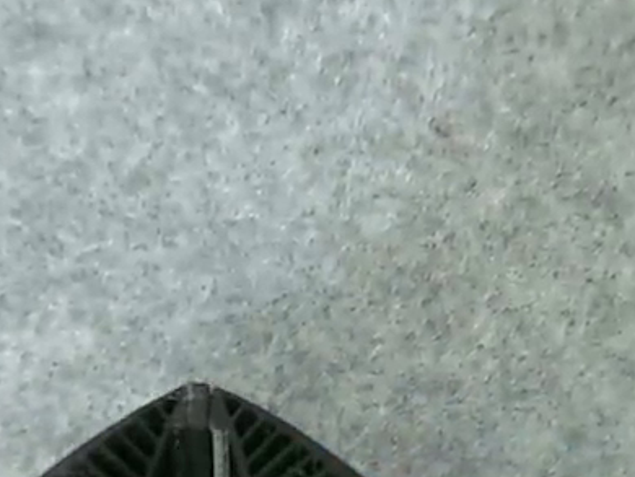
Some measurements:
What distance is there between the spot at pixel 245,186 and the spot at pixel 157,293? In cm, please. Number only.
2.4

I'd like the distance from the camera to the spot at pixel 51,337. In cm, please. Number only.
12.2

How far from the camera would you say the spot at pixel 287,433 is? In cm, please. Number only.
11.1

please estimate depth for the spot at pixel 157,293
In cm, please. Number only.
12.6

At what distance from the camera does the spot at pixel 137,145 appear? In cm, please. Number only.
12.4

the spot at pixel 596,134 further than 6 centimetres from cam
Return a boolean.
True

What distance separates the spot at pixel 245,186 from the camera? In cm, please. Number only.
12.9

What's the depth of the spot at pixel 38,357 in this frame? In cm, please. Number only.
12.2

